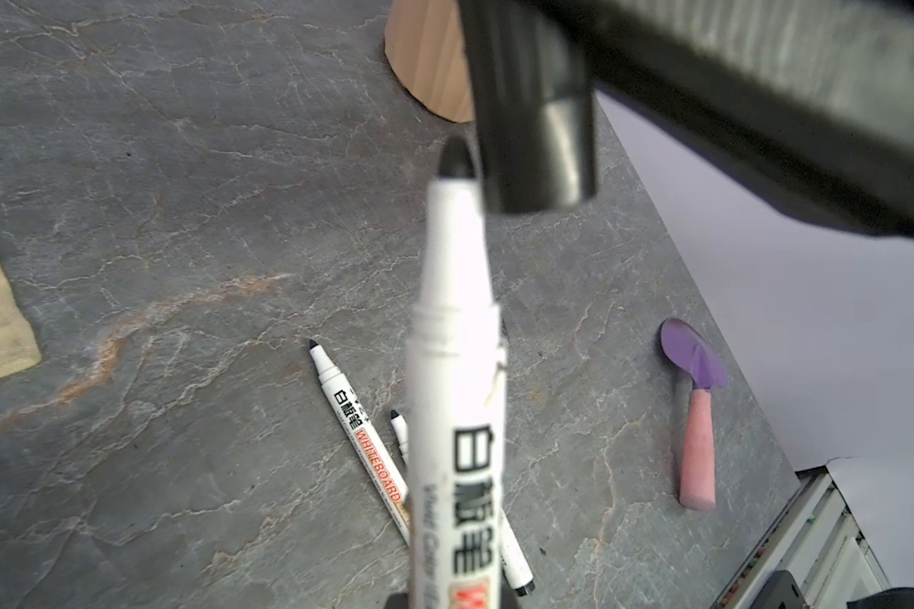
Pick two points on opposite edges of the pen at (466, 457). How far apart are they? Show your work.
Actual size ≈ 1.2 cm
Endpoints: (408, 457), (503, 457)
Size in pixels = 503 − 408 = 95 px
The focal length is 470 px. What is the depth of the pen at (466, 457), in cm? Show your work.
Depth = focal length × actual size ÷ size in pixels = 470 × 1.2 ÷ 95 = 5.9 cm
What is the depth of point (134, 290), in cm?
22.3
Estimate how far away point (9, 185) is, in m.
0.211
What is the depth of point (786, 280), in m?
0.548
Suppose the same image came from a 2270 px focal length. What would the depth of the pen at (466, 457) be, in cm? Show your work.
Depth = focal length × actual size ÷ size in pixels = 2270 × 1.2 ÷ 95 = 28.7 cm
